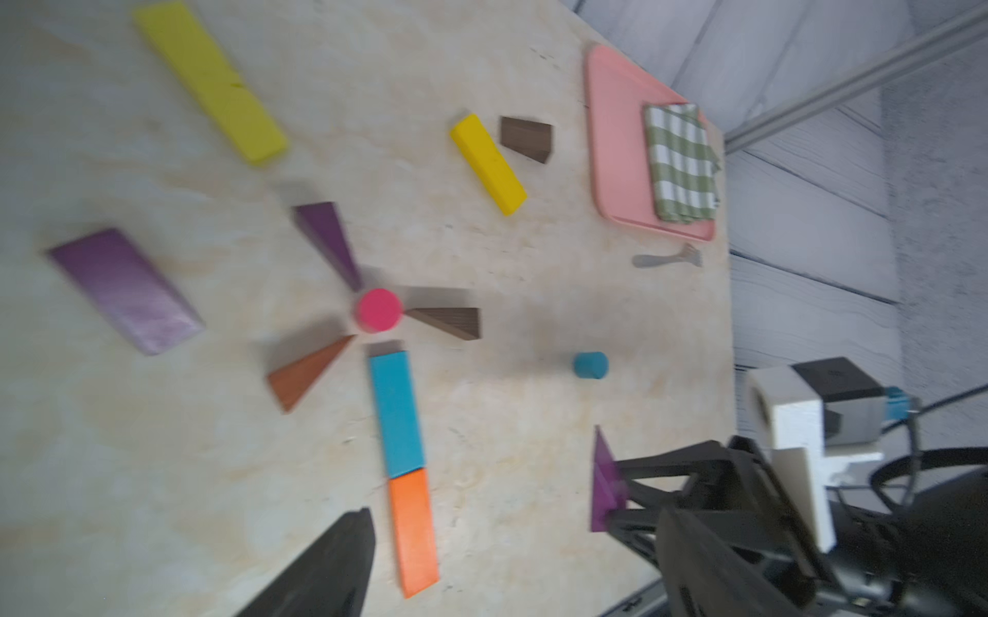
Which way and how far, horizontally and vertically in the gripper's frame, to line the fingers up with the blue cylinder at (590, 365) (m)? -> right by 0.093 m / down by 0.118 m
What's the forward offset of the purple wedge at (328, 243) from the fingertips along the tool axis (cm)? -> ~17.4 cm
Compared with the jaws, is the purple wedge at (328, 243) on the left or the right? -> left
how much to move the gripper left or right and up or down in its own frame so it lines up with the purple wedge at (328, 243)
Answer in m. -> left by 0.122 m / up by 0.029 m
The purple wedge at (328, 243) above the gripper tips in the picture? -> yes
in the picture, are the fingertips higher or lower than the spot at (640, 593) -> higher
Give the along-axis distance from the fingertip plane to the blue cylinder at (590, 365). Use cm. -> ~25.7 cm
